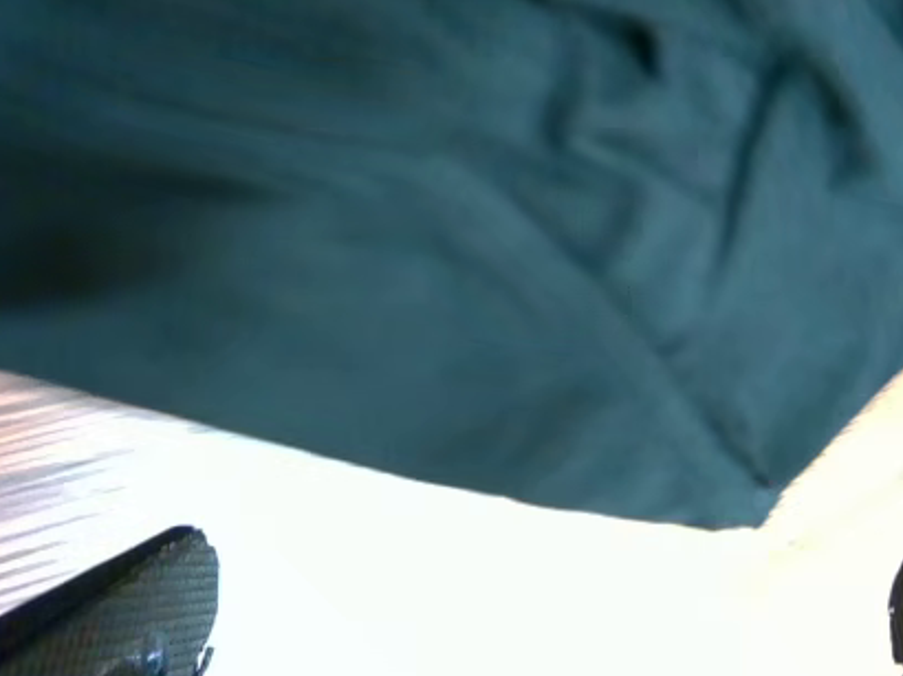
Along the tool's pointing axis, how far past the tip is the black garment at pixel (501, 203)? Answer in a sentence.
The remaining forward travel before the fingers are even with the black garment at pixel (501, 203) is 9.7 centimeters.
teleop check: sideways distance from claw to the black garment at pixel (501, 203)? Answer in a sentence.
Compared with the fingertips, the black garment at pixel (501, 203) sits off to the side by 1.4 centimeters left.
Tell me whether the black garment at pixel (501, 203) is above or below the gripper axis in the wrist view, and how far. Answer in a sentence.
In the tool frame, the up-or-down offset from the tool line to the black garment at pixel (501, 203) is 2.0 centimeters up.
